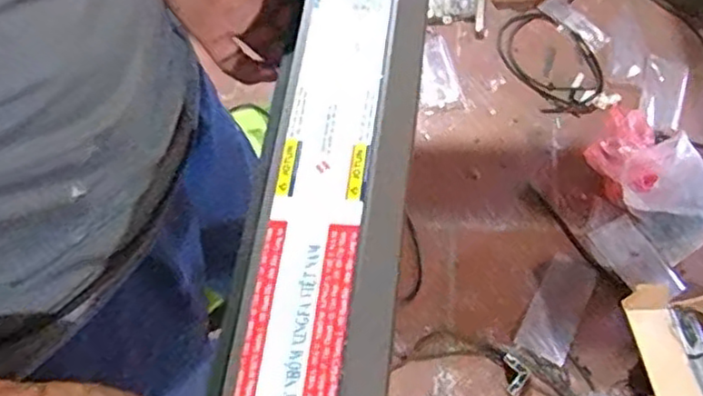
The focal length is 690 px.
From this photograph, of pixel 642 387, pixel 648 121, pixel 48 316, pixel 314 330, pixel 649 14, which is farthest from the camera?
pixel 649 14

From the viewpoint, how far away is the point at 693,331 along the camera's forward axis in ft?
3.792

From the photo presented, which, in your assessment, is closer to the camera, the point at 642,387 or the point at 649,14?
the point at 642,387

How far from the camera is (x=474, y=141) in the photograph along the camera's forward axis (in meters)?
1.400

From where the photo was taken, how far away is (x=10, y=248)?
38.2cm

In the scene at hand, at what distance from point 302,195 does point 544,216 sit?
1.014 meters

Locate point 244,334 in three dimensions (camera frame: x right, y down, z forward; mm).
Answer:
(-47, 63, 342)

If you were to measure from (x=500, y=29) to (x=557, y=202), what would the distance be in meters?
0.452

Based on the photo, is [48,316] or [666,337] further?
[666,337]

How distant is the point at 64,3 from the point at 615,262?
1139 millimetres

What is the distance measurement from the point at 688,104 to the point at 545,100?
12.68 inches

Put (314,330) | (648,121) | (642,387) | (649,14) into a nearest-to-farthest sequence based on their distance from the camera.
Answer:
(314,330) < (642,387) < (648,121) < (649,14)

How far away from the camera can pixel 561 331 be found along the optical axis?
3.952 feet

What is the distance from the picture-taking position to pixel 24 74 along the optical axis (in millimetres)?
305

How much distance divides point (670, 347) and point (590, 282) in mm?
179

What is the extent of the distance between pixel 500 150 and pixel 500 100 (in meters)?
0.125

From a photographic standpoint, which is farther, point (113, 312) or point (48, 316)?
point (113, 312)

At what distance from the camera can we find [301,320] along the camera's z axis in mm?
341

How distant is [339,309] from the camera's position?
0.341 meters

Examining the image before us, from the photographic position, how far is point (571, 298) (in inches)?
48.24

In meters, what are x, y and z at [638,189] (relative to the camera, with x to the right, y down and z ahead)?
(0.518, -0.014, 1.170)

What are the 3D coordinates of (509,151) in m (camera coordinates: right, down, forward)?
(0.327, -0.096, 1.378)

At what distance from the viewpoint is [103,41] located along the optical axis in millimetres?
332
